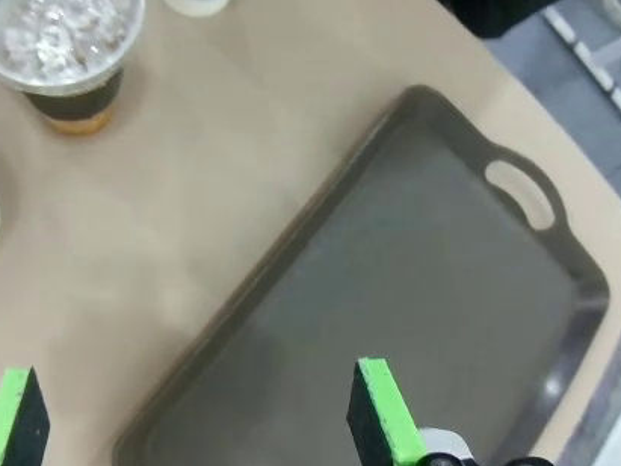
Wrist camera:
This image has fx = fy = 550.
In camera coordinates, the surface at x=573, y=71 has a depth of 185.4 cm.
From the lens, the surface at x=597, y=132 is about 184.7 cm away.
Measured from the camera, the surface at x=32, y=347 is 34.6 cm away.
